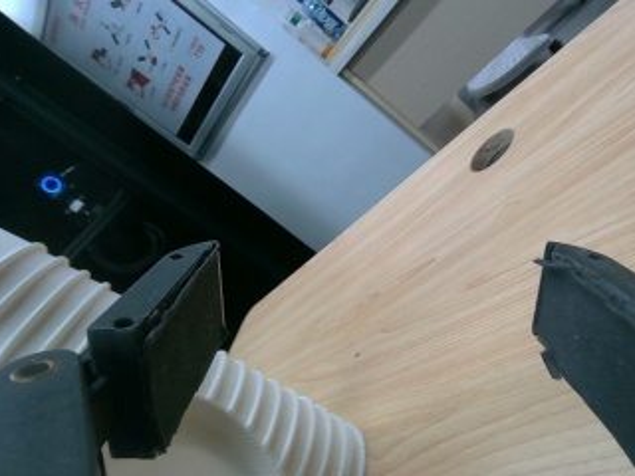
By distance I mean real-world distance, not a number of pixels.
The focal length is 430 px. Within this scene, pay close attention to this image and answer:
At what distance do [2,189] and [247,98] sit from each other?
2.892ft

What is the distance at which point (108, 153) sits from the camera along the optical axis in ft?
4.847

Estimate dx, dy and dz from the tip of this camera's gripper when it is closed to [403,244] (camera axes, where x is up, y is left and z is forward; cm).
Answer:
(0.0, -7.2, 31.5)

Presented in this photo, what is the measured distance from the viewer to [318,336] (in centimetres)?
46.7

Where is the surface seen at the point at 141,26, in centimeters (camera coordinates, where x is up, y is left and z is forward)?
(72.3, 59.8, 149.9)

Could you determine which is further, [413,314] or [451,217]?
[451,217]

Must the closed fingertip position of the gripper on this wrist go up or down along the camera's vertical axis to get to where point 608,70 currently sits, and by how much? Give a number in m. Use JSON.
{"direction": "up", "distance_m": 0.132}

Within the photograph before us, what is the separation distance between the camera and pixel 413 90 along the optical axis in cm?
150.9

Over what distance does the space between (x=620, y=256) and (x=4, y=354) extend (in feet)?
0.984

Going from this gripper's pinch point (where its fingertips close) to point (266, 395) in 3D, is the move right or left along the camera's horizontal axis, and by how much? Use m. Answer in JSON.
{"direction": "left", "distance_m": 0.045}

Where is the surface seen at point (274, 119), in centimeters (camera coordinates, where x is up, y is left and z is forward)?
(46.5, 16.5, 170.9)

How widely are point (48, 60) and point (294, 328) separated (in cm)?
140.5

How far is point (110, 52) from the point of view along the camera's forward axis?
1590mm

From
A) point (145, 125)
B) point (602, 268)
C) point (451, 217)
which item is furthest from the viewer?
point (145, 125)

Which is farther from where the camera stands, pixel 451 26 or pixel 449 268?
pixel 451 26

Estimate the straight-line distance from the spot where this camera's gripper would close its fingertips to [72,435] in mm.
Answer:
77

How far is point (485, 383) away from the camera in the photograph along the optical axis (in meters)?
0.231

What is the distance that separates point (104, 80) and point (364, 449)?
1.798 meters

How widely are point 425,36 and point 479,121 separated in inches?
42.30

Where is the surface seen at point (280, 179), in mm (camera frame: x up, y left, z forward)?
(257, 157, 1904)

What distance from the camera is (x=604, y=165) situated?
253 mm

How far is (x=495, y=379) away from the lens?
0.227 m

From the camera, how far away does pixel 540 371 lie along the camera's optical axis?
205 mm

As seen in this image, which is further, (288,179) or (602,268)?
(288,179)

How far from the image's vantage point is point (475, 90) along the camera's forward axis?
6.302 ft

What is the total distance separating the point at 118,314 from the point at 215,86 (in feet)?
5.606

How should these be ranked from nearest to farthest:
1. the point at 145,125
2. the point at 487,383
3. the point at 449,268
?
1. the point at 487,383
2. the point at 449,268
3. the point at 145,125
